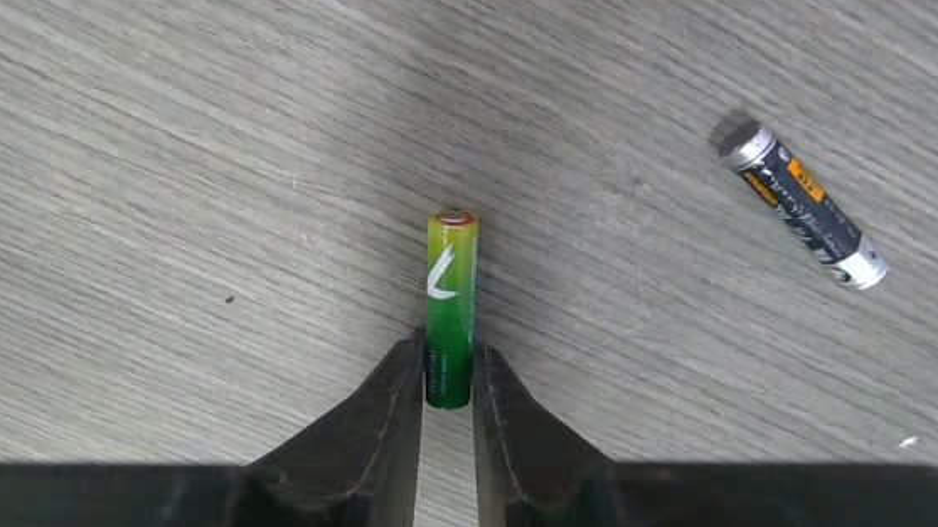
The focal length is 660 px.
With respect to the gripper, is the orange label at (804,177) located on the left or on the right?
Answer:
right
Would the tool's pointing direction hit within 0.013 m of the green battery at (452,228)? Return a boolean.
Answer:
False
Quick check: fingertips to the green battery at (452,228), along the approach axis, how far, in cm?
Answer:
1
